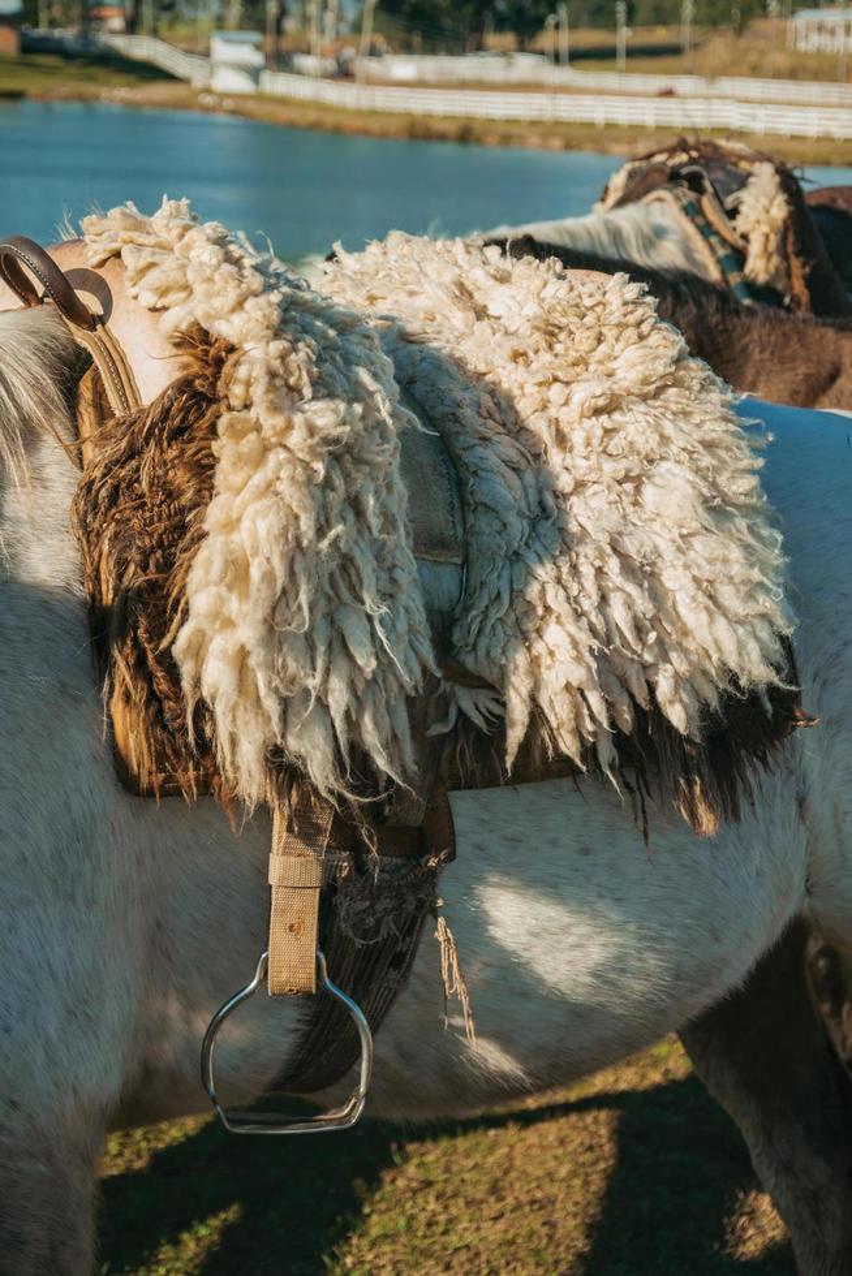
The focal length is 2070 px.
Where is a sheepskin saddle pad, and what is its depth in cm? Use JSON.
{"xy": [330, 544], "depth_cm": 168.9}
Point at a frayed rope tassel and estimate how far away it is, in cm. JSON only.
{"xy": [454, 978], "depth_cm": 182.6}
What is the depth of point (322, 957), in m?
1.787
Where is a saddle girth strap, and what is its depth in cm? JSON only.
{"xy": [349, 922], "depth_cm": 180.5}
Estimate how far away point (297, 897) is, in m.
1.764
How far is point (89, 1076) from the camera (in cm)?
170.6
